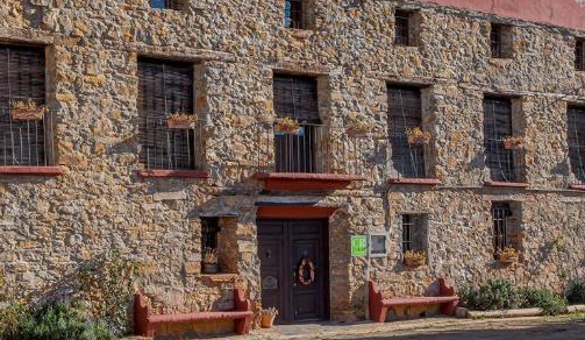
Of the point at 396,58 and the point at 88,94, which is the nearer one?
the point at 88,94

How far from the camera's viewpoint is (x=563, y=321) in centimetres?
1906

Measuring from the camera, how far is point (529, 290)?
21060mm

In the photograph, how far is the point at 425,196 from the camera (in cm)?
1987

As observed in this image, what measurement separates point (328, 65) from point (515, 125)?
18.2ft

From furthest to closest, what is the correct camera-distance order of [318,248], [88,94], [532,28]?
[532,28] > [318,248] > [88,94]

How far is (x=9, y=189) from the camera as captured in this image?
14.7 metres

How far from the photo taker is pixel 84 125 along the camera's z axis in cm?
1551

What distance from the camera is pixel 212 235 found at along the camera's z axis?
56.5 ft

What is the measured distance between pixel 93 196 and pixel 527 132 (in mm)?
10661

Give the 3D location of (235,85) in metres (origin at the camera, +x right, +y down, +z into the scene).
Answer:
(-1.04, -1.53, 17.38)

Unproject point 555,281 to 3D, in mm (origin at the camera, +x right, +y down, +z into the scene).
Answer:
(5951, 2507, 22155)

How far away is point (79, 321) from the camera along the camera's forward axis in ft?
47.9

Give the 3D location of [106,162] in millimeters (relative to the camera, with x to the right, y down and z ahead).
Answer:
(-3066, -125, 15710)

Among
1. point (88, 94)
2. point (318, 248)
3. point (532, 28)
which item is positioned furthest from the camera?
point (532, 28)

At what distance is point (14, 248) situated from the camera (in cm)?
1467

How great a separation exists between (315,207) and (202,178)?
2.54 m

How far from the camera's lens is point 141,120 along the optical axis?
16417 millimetres

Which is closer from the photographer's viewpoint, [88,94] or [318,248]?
[88,94]

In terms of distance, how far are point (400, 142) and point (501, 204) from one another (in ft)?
10.6

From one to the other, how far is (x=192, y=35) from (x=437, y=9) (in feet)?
20.5

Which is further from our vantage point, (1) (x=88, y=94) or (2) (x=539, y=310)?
(2) (x=539, y=310)

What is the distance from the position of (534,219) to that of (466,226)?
220cm
